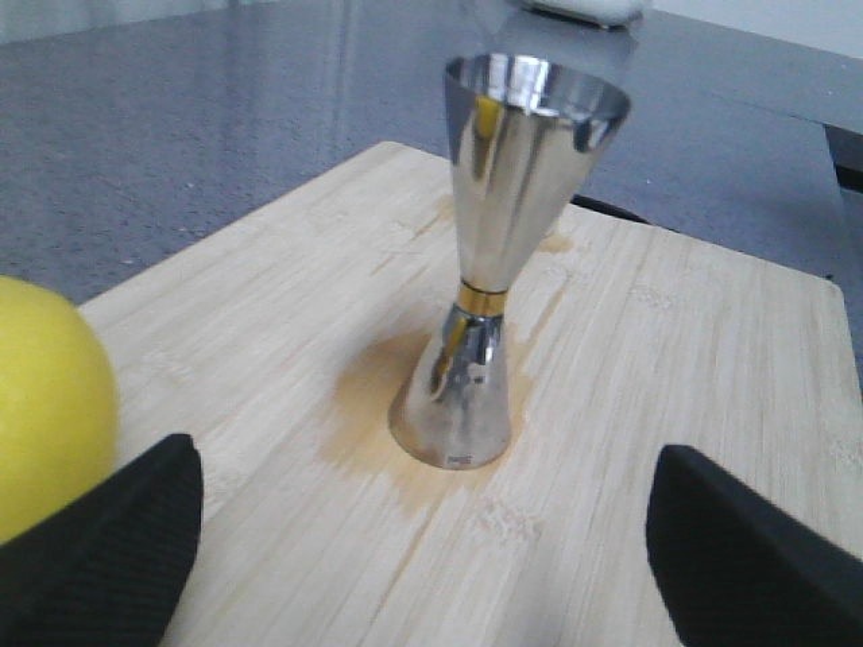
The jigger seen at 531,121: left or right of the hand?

right

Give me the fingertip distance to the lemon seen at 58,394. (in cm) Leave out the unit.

7.9

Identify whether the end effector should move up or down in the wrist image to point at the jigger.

up

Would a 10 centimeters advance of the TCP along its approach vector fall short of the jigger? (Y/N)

N.

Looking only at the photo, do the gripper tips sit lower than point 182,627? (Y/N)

N.

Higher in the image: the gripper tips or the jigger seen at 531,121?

The jigger seen at 531,121.

